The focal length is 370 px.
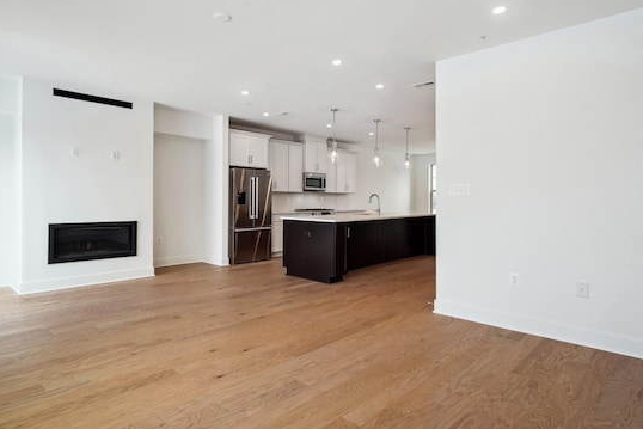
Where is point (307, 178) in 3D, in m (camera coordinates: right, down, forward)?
(-0.32, -0.81, 8.18)

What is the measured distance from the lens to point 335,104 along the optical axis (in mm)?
5666

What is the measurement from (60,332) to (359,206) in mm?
7648

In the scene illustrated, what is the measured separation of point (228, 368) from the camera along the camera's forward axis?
2.54 meters

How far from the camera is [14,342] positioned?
2955 millimetres

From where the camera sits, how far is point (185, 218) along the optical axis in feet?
21.9

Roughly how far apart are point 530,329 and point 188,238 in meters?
5.55

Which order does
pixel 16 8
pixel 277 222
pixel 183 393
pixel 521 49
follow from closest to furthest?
pixel 183 393, pixel 16 8, pixel 521 49, pixel 277 222

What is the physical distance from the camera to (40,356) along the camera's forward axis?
8.82 feet

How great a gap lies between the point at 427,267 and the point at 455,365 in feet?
12.7

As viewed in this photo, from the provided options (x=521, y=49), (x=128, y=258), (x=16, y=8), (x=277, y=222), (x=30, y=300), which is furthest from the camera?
(x=277, y=222)

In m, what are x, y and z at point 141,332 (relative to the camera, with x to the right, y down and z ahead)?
(-1.59, 1.04, 3.20)

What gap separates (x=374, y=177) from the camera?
10.3 metres

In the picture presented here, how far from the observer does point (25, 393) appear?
2.17 meters

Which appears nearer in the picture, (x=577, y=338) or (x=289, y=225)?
(x=577, y=338)

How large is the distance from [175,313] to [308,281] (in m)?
2.03

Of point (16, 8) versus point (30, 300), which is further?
point (30, 300)

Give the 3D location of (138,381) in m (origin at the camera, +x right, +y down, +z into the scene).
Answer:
(-1.18, 1.07, 2.34)

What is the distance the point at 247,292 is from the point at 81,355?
6.95 ft

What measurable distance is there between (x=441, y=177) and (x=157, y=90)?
12.8 ft

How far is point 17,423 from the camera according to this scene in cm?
188

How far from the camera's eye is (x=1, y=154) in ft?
15.6

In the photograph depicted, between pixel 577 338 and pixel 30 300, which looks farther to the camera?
pixel 30 300
